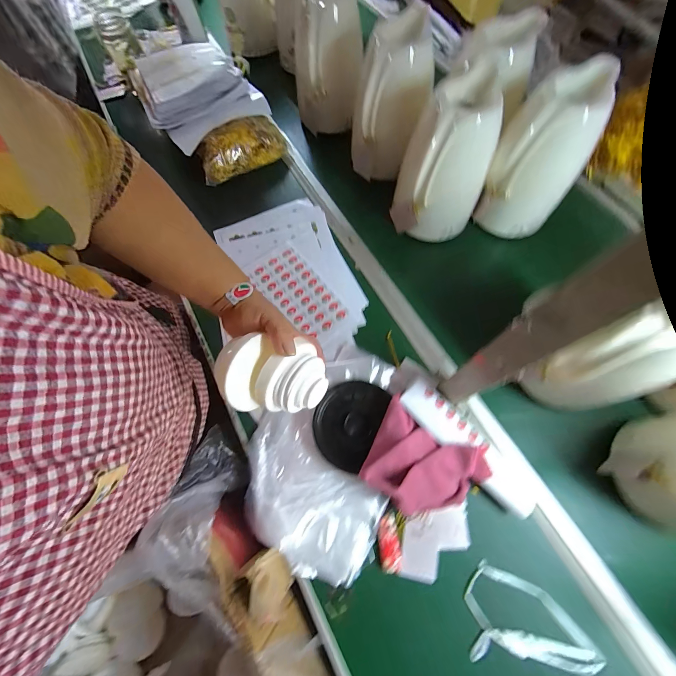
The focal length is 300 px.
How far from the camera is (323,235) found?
25.04 inches

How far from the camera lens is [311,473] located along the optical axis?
46.0 centimetres

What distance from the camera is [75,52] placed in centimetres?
90.3

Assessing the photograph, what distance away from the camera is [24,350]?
0.170 m

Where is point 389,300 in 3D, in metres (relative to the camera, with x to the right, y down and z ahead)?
(0.099, -0.073, 0.588)

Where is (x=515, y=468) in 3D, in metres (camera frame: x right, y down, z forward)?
(0.263, 0.193, 0.448)

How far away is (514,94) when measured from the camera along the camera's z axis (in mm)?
533

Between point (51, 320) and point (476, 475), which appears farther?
point (476, 475)

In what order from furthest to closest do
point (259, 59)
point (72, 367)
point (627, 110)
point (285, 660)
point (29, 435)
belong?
point (259, 59) → point (627, 110) → point (285, 660) → point (72, 367) → point (29, 435)

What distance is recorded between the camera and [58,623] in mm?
225

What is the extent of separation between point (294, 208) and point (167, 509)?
1.894 ft

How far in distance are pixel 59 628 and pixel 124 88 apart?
3.759ft

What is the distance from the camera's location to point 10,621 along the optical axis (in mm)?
189

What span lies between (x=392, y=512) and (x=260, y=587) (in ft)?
0.666

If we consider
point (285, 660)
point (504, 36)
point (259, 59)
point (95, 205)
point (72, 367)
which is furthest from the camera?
point (259, 59)

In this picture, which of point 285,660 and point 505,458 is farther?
point 505,458

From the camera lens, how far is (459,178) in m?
0.504

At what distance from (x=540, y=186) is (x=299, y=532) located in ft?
2.220

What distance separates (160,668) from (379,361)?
0.710 metres

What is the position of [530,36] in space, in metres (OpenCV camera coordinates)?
(0.326, -0.512, 0.513)

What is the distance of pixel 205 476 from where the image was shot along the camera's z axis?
17.97 inches

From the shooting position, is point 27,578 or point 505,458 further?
point 505,458

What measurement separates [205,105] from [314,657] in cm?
97.0
